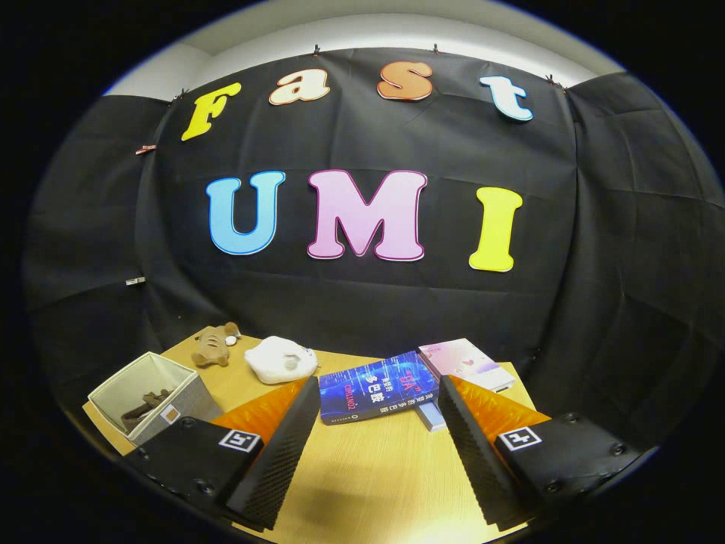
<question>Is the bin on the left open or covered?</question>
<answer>The bin on the left is open at the top.</answer>
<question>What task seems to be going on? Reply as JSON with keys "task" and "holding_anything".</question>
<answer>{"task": "reaching toward items on a table with an open gripper, perhaps to pick one up", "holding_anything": false}</answer>
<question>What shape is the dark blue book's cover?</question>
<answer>The dark blue book's cover is rectangular.</answer>
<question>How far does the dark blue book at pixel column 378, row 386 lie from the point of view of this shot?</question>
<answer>483 millimeters</answer>
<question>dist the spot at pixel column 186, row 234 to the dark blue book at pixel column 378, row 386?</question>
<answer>979 millimeters</answer>
